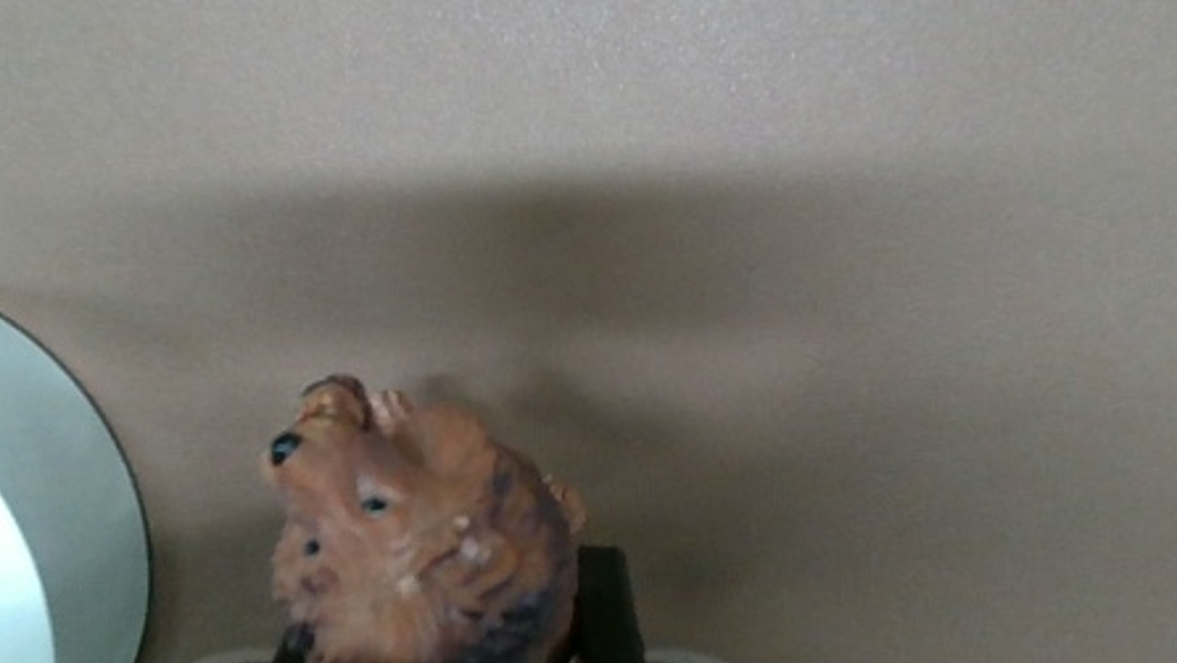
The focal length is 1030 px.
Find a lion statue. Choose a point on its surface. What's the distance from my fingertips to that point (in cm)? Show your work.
Where the fingertips would meet: pixel (471, 609), depth ≈ 16.4 cm
Lion statue: pixel (423, 561), depth ≈ 11.3 cm
Ahead = object depth - fingertip depth = 11.3 - 16.4 = -5.1 cm
Right of the fingertips ≈ -0.2 cm
Down from the fingertips ≈ -2.5 cm
Distance = √(ahead² + right² + down²) = √((-5.1)² + (-0.2)² + (-2.5)²) = 5.7 cm
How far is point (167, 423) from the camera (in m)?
0.20
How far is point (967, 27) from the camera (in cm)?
17.8
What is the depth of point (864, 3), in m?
0.18
